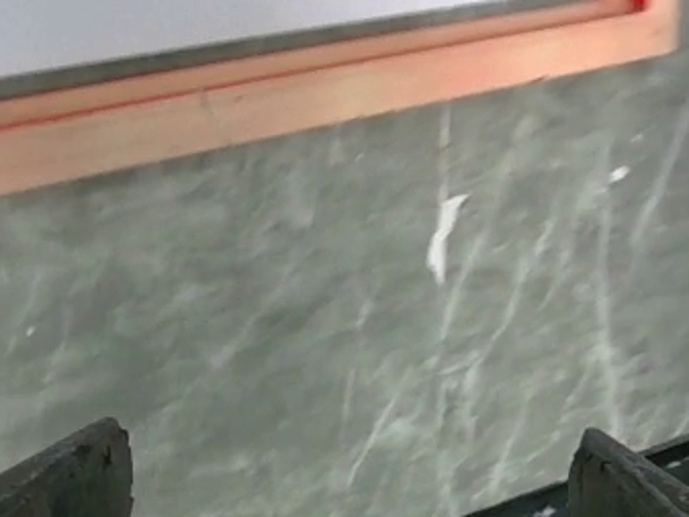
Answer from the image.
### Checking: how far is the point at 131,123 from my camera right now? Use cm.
I'd say 23.2cm.

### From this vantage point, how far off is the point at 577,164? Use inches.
Depth: 13.2in.

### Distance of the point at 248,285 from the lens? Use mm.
The point at 248,285 sits about 279mm away.

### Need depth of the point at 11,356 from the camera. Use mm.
Approximately 248mm.

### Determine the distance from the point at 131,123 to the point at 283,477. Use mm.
Straight line: 135mm.

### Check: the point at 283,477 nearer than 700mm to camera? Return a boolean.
true

